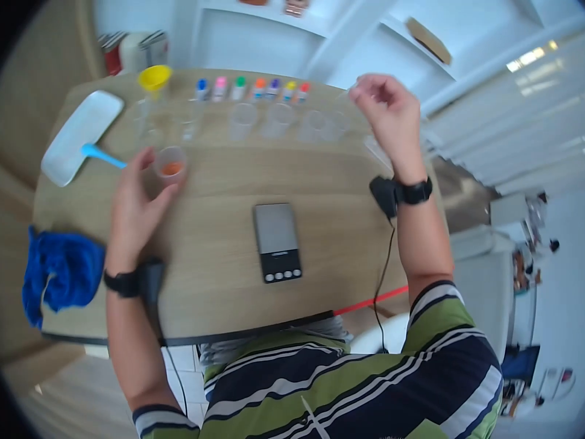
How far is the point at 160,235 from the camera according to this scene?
0.933 feet

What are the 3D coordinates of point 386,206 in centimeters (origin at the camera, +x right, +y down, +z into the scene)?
(14.4, -2.1, 32.4)

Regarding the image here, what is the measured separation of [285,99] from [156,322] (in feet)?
1.696

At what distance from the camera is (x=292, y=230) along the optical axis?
1.347 ft

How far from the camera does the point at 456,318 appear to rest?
0.771ft

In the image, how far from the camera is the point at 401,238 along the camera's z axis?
357 millimetres

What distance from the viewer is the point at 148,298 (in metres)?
0.272

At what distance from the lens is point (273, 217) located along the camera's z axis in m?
0.406

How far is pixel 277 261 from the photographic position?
389 mm

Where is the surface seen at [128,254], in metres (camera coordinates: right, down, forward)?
(-0.219, 0.044, 0.238)

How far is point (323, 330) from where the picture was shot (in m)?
0.474

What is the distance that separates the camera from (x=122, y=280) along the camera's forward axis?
0.769ft

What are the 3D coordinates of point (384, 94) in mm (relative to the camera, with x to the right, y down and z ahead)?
(136, -192, 283)

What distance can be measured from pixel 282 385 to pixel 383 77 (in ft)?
1.493
